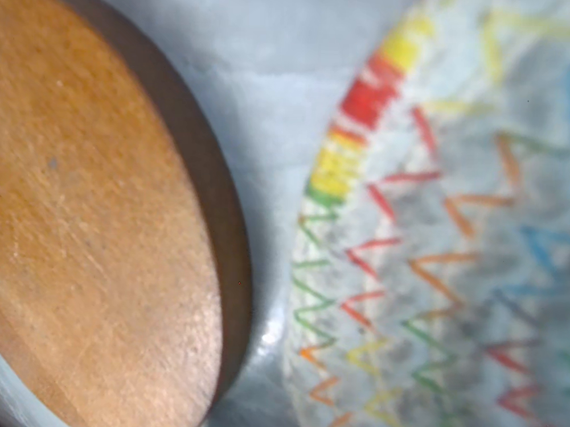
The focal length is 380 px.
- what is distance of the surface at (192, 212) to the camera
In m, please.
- approximately 0.060 m
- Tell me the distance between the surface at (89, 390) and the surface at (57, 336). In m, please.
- approximately 0.016 m
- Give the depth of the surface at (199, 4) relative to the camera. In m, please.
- approximately 0.061 m
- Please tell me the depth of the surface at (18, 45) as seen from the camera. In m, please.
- approximately 0.065 m
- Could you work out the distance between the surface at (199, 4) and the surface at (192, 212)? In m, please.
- approximately 0.031 m
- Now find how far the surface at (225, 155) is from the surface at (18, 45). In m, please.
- approximately 0.044 m
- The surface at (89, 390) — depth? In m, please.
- approximately 0.090 m
